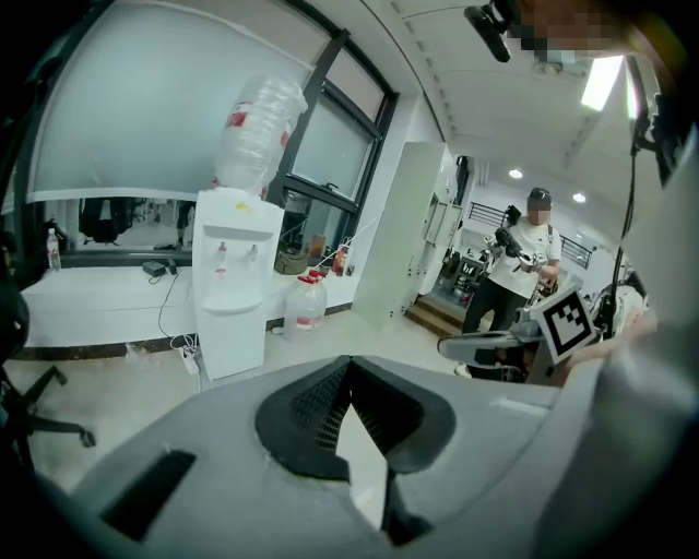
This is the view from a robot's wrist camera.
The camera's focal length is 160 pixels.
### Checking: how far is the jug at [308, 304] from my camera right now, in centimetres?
97.7 centimetres.

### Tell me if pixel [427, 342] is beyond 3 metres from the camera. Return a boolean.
False

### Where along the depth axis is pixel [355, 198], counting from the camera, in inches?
64.2 inches.

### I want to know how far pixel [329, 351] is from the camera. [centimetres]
110.7 centimetres.

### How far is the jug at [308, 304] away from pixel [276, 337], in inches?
14.9 inches.

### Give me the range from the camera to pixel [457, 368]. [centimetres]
122.5 centimetres.

